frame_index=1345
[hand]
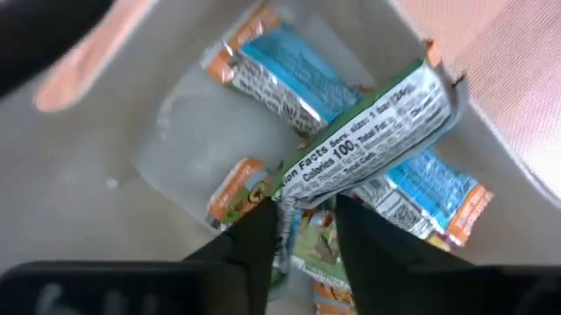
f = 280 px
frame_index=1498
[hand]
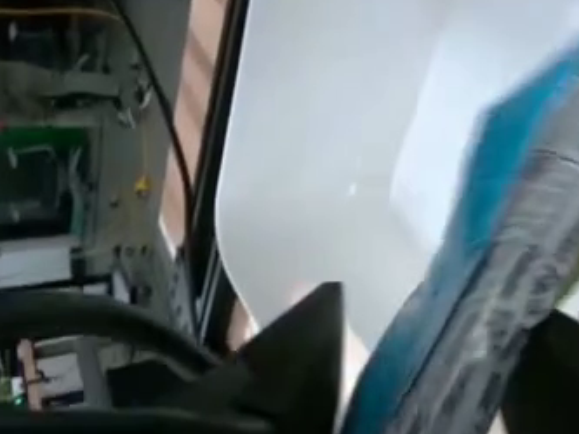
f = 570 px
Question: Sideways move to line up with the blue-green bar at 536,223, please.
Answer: Right by 1.4 centimetres.

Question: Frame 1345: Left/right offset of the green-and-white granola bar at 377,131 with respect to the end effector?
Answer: Right by 2.2 centimetres.

